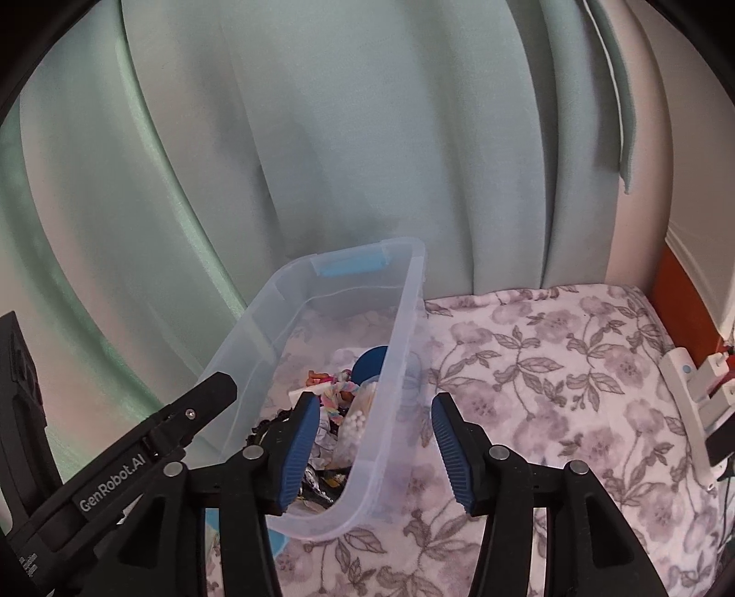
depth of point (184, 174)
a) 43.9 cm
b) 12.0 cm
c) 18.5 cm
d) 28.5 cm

d

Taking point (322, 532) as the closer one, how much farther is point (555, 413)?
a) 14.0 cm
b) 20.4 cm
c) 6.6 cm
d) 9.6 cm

a

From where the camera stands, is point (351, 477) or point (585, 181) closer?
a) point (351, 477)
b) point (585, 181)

a

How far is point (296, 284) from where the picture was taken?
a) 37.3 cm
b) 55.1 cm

a

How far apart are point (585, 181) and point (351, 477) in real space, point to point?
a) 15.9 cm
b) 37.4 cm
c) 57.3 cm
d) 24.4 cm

b

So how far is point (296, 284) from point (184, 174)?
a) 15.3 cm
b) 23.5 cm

b

